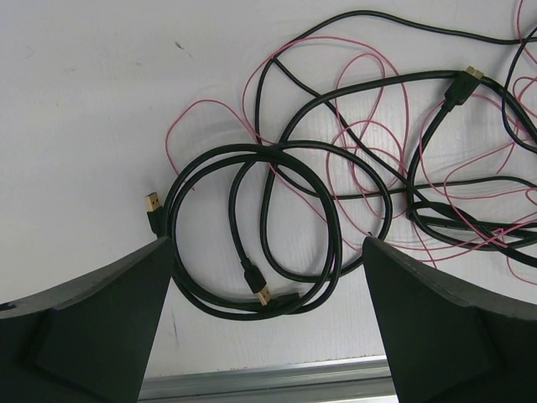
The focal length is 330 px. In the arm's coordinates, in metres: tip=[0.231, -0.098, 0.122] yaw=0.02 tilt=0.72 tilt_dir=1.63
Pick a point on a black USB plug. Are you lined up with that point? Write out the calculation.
Black USB plug: at (466, 81)
Where the gripper would land, going straight down: (274, 204)
Error right in the picture ≈ 0.135 m
Error up in the picture ≈ 0.088 m
Picture right, in the arm's axes = (cos(yaw), sin(yaw)) = (cos(0.02), sin(0.02)) = (1.000, 0.020)
Picture up, in the arm's axes = (-sin(yaw), cos(yaw)) = (-0.020, 1.000)
Move = error right × picture right + error up × picture up = 0.135 × (1.000, 0.020) + 0.088 × (-0.020, 1.000) = (0.133, 0.091) m
New position = tip + move = (0.231, -0.098) + (0.133, 0.091) = (0.364, -0.007) m
Distance to move = √(0.133² + 0.091²) = 0.161 m
Lined up (within 0.02 m)? 0.161 ≥ 0.02, so no
